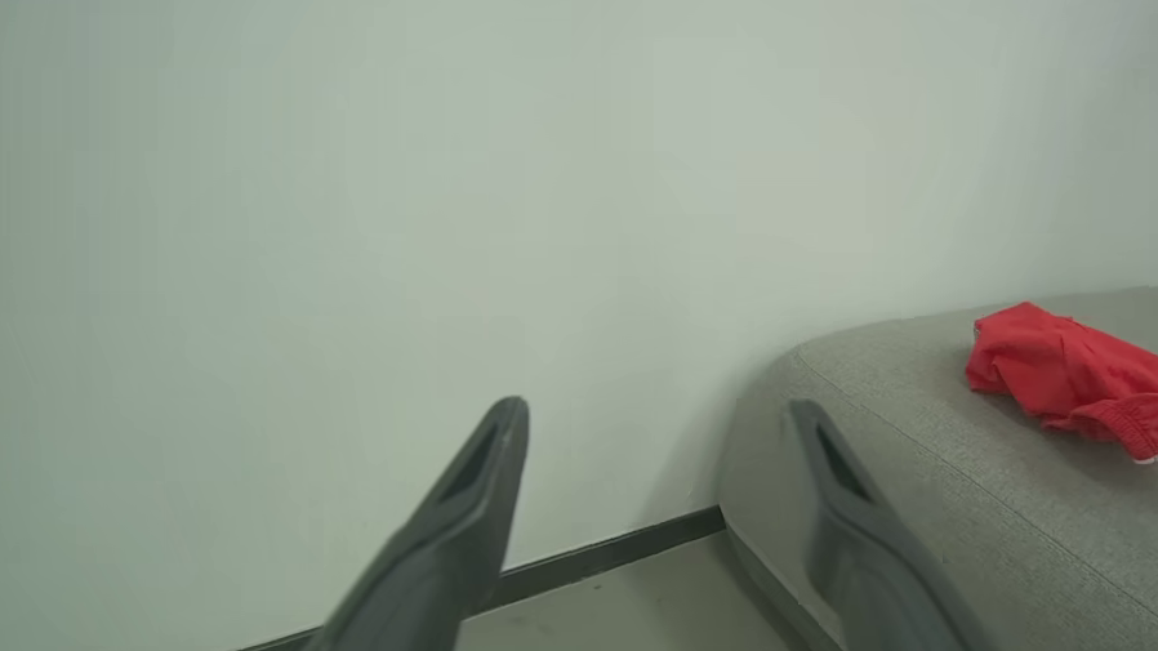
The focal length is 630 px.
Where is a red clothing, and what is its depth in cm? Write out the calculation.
Position in the image: (1086, 382)
Opposite edges: (1088, 437), (1126, 341)
Apparent size = sqrt((1126 - 1088)**2 + (437 - 341)**2) = 103 px
Real size ~ 8.4 cm
Distance from the camera = focal length * real size / apparent size = 630 * 8.4 / 103 = 51.4 cm
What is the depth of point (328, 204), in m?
0.433
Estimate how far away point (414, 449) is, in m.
0.570
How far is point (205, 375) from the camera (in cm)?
44.8
